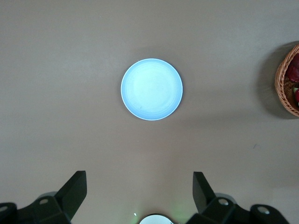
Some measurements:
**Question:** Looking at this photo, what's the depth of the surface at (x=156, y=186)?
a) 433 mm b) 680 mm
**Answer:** b

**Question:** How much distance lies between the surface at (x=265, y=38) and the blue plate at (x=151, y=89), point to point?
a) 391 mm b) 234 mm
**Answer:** a

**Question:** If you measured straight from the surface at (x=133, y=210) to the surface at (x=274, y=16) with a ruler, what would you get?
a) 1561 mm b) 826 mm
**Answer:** b

